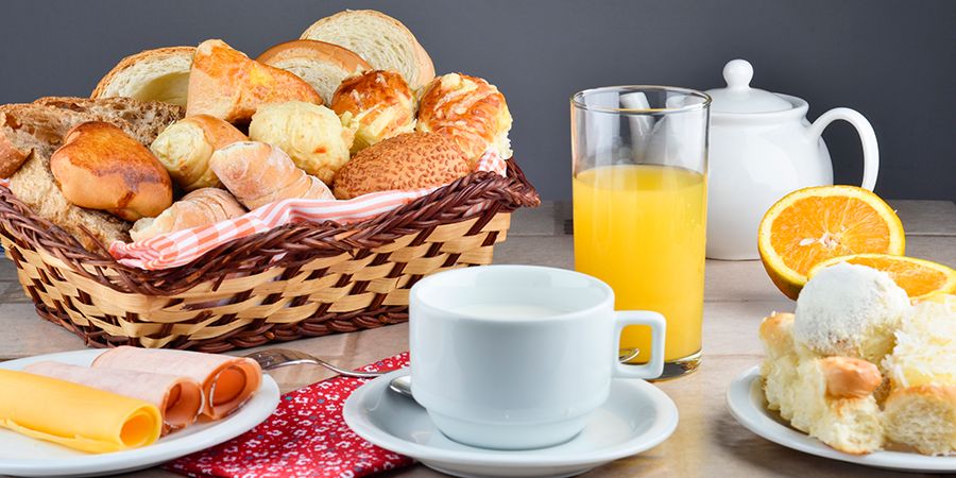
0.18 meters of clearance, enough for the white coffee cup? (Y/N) Y
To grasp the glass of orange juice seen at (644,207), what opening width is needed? 0.064 meters
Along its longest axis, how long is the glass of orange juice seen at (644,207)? 0.140 meters
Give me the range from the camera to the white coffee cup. 0.496 meters
